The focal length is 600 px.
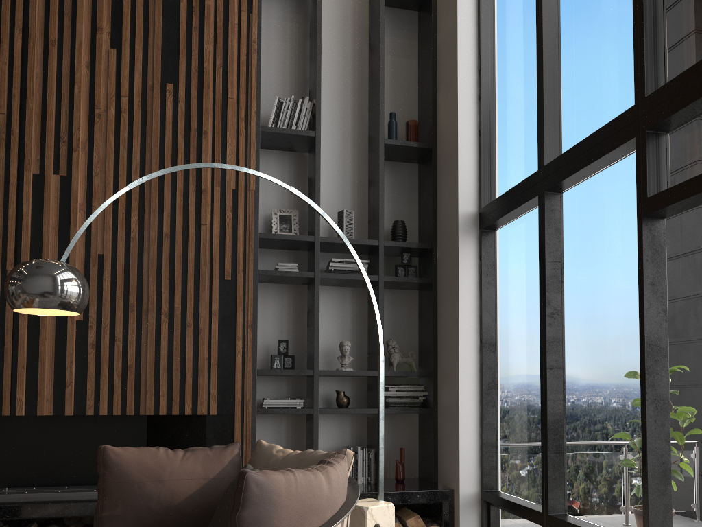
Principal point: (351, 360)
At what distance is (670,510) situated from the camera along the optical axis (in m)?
2.71

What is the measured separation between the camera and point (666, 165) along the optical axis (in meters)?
2.75

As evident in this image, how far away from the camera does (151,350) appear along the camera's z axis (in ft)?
13.4

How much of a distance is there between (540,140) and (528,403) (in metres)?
1.63

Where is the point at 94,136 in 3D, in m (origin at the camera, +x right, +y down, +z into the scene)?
(-1.75, -1.54, 4.10)

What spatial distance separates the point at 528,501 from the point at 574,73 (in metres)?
2.60

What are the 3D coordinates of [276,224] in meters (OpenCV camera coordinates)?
(-0.60, -1.11, 4.86)

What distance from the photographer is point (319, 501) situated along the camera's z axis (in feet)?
7.73

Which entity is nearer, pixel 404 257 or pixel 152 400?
pixel 152 400

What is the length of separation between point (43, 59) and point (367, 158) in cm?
246

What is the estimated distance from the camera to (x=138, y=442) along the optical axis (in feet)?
14.8

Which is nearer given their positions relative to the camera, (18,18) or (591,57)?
(591,57)

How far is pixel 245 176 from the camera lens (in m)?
4.34

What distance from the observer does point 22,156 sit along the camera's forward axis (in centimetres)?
400

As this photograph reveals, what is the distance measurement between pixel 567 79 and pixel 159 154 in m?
2.71

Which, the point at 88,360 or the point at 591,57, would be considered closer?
the point at 591,57

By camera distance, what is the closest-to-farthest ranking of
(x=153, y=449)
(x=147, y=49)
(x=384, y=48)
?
(x=153, y=449) → (x=147, y=49) → (x=384, y=48)

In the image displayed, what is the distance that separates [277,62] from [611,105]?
288 cm

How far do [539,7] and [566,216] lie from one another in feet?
4.33

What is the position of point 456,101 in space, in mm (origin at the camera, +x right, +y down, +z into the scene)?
(789, -1929, 4468)

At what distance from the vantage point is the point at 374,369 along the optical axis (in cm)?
476

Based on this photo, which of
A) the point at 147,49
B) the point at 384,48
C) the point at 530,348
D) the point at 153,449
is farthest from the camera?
the point at 384,48

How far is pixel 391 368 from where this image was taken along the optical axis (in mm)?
5019
